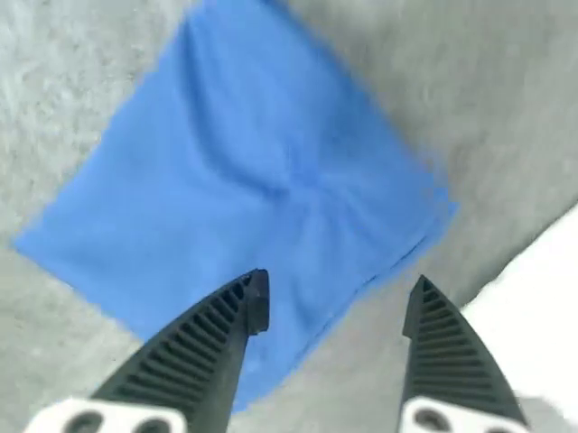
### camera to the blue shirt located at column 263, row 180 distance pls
It's about 208 millimetres away.

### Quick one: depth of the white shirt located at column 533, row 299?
Estimated at 200 millimetres.

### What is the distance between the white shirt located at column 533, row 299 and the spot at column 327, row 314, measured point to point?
Looks like 103 millimetres.

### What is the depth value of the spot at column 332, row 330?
Roughly 228 millimetres.

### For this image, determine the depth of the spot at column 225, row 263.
I'd say 219 millimetres.

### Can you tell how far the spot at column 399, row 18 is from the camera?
About 187 millimetres.

